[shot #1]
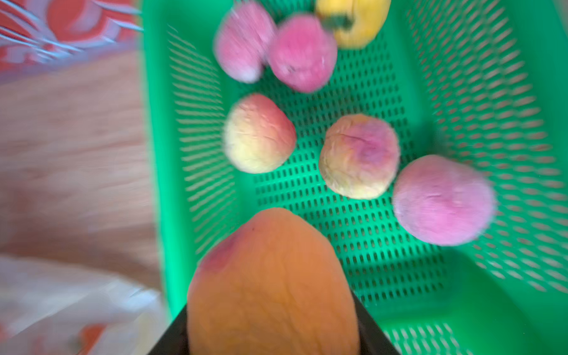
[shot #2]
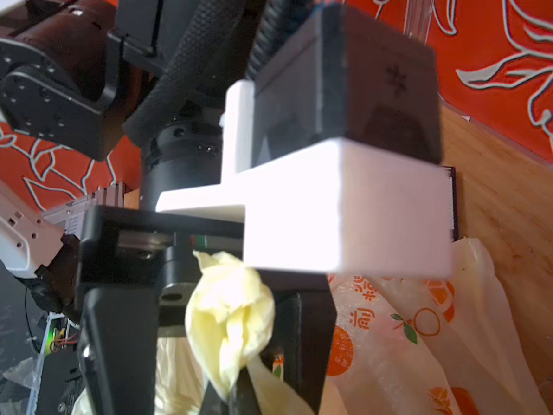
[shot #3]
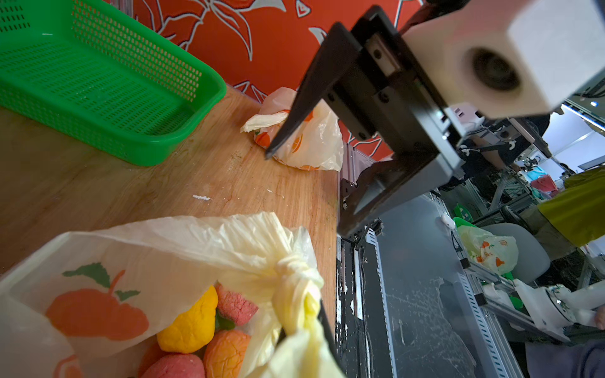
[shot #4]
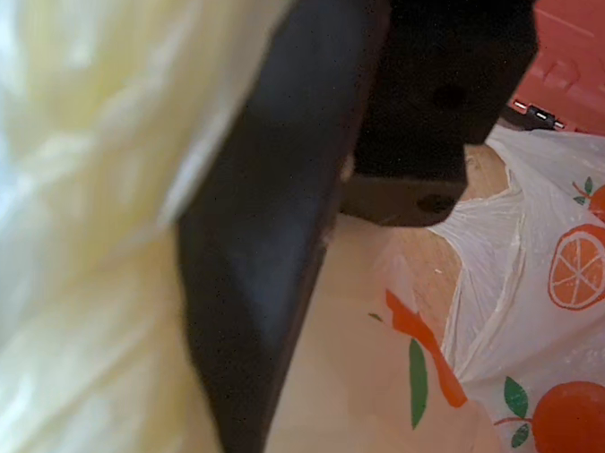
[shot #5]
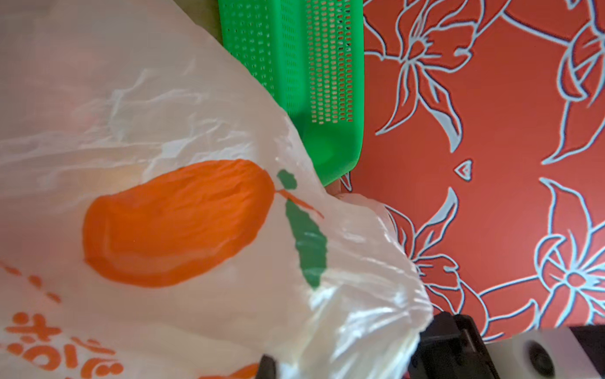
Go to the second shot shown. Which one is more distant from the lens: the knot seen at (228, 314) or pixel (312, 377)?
Pixel (312, 377) is deeper.

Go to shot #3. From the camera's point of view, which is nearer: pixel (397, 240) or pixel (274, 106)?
Pixel (274, 106) is nearer.

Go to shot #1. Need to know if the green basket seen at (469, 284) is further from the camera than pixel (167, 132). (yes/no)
Yes

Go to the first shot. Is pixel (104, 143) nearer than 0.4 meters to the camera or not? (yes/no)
Yes

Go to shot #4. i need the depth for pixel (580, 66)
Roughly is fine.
0.42 meters or so.

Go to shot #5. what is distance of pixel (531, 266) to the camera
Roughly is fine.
0.65 meters, roughly.

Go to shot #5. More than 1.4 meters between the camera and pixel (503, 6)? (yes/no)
No

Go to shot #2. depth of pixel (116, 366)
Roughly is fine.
It's 0.09 meters away.

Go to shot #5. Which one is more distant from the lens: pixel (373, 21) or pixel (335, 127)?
Pixel (373, 21) sits farther back.

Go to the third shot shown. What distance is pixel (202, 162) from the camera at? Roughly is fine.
Roughly 0.43 meters from the viewpoint.

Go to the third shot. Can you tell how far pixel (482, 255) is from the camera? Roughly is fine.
It's 0.94 meters away.

